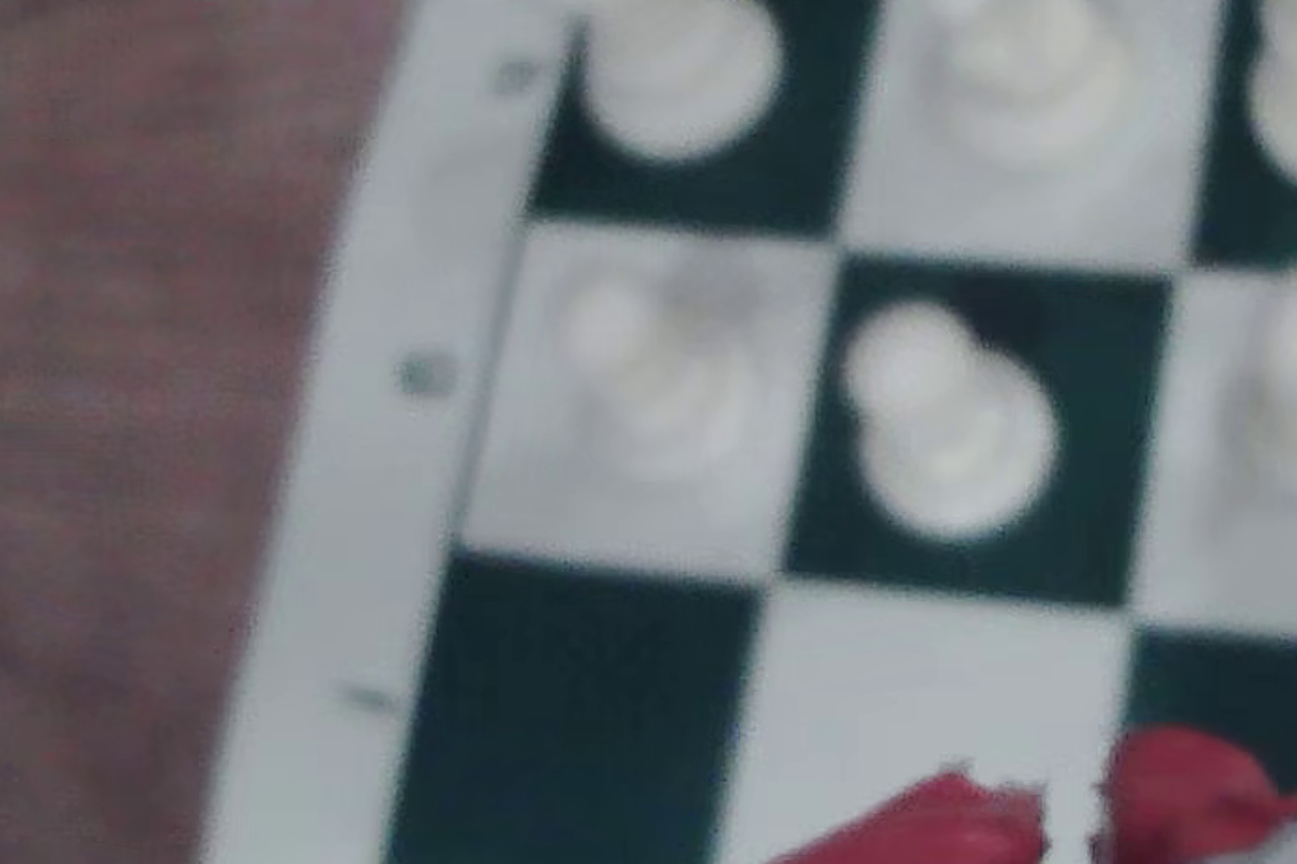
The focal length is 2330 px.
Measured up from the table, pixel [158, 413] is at 0 mm.
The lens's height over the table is 226 mm.
